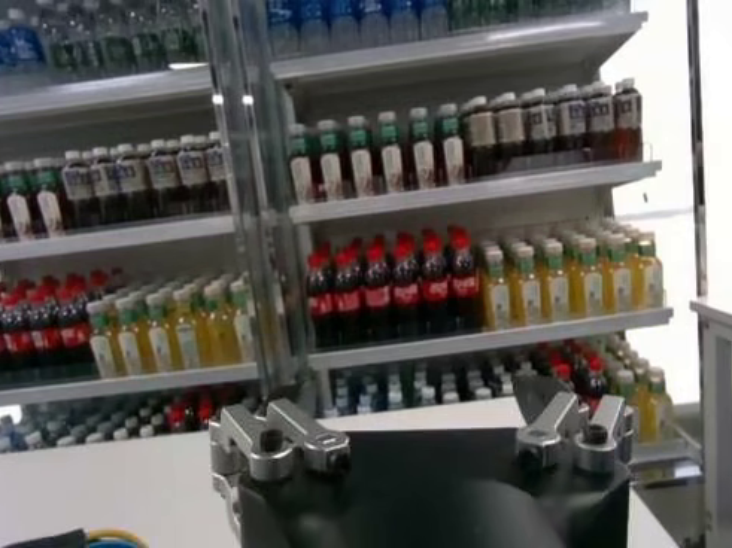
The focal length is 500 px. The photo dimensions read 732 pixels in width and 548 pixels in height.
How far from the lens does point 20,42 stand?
4.102 ft

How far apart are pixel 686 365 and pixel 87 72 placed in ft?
6.234

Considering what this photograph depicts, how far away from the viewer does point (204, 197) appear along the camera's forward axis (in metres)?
1.249

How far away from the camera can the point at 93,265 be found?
155.7cm

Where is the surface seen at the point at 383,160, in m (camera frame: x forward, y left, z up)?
(1.109, -0.042, 0.255)

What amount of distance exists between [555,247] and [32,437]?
1.379 metres

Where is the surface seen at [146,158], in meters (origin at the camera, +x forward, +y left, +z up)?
(1.250, 0.531, 0.281)

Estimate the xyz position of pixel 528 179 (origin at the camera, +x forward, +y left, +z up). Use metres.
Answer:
(1.112, -0.375, 0.218)

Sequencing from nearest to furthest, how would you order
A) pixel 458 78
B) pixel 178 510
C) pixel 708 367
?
pixel 178 510 → pixel 708 367 → pixel 458 78

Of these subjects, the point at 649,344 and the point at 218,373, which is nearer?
the point at 218,373

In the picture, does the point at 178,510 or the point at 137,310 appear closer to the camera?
the point at 178,510

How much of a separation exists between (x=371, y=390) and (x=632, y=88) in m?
0.991

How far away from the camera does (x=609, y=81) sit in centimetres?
142.2

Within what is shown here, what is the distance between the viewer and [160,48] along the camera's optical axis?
1.230m

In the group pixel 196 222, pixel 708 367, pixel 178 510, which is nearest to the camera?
pixel 178 510

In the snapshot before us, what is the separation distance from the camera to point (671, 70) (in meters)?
1.421

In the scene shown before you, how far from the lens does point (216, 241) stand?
1.516m

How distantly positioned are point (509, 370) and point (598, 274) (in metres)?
0.355

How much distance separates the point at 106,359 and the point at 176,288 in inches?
9.32

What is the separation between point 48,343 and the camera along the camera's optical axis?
126.8 centimetres

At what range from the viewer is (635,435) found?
1144 millimetres

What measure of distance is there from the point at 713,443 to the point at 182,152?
1.357m

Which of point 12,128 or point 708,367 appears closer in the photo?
point 708,367
